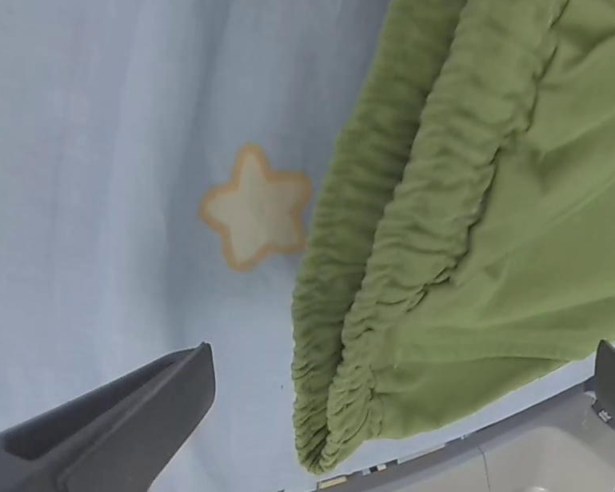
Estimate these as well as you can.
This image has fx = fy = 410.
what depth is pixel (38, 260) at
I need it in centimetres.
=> 10.9
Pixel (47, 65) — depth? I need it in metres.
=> 0.090
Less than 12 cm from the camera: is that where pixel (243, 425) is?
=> no
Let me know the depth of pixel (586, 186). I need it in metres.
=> 0.114
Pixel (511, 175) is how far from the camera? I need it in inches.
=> 4.1
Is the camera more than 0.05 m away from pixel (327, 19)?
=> yes
